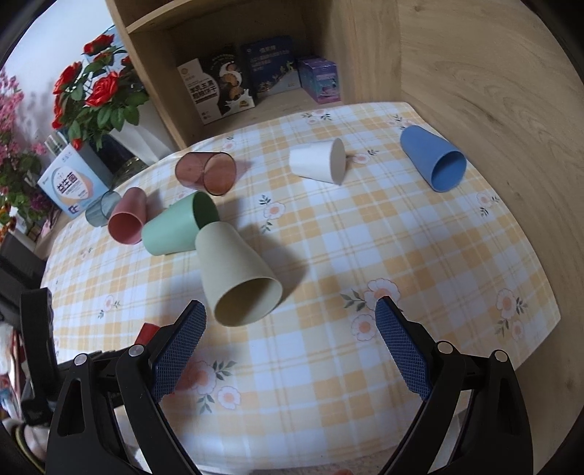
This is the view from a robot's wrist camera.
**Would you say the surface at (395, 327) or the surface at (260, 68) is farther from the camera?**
The surface at (260, 68)

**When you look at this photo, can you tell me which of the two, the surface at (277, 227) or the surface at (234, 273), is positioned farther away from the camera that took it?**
The surface at (277, 227)

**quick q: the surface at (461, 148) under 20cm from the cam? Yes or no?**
No

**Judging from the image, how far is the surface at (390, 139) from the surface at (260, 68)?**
48.6cm

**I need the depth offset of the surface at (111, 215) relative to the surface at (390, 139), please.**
-6.8cm

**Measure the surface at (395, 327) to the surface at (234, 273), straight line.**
13.6cm

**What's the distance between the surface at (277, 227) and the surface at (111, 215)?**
27.8cm

